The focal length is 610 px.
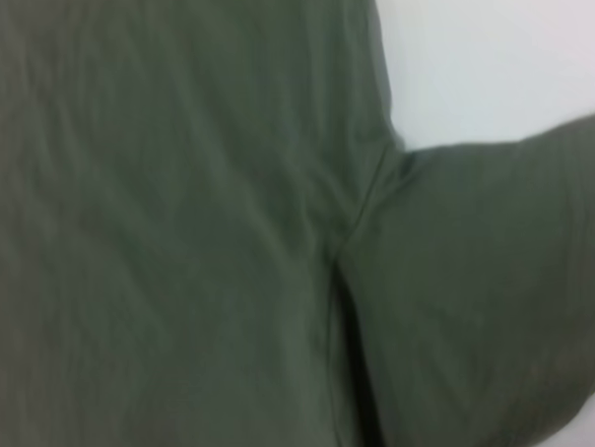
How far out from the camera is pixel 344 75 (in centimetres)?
28.5

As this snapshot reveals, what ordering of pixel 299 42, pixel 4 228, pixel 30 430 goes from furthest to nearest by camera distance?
pixel 4 228 > pixel 30 430 > pixel 299 42

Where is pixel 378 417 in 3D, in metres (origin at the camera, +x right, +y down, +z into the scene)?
(0.031, 0.075, 0.240)

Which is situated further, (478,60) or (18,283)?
(18,283)

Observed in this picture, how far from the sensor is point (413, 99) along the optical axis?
0.893 feet

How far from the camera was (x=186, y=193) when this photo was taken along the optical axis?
13.27 inches

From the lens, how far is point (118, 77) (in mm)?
402

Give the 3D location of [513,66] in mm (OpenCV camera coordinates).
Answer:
(87, -63, 248)

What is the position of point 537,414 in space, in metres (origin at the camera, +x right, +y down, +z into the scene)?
(0.082, 0.065, 0.211)

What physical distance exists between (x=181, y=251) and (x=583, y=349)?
0.659 feet

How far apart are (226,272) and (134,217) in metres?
0.083

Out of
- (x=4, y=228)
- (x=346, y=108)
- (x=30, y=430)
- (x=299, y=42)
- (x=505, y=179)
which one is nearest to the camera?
(x=505, y=179)

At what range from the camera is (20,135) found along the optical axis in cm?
45.6

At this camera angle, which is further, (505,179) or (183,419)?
(183,419)

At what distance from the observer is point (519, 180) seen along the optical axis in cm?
23.5

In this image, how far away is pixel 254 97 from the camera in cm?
32.6

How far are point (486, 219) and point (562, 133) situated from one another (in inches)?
1.64

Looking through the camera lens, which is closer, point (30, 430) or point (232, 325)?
point (232, 325)

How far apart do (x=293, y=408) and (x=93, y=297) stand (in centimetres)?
15.7

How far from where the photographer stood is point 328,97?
0.941ft

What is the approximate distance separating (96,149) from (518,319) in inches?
11.15

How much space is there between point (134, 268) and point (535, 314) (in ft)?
0.712

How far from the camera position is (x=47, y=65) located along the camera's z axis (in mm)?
459
